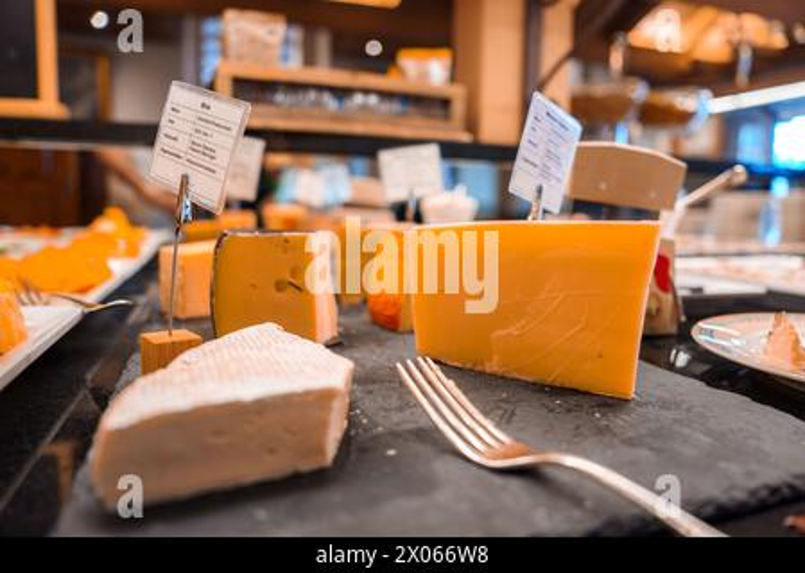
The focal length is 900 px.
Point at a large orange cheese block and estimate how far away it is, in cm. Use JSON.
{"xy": [540, 301], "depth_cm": 51.8}
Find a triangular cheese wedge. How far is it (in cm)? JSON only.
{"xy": [225, 418], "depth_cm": 38.0}
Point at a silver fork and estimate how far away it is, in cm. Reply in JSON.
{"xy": [519, 453], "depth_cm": 39.4}
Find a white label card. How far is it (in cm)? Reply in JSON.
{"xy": [198, 142], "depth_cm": 51.8}
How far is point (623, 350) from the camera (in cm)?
49.4
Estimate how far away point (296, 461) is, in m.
0.387
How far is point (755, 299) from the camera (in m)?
0.744
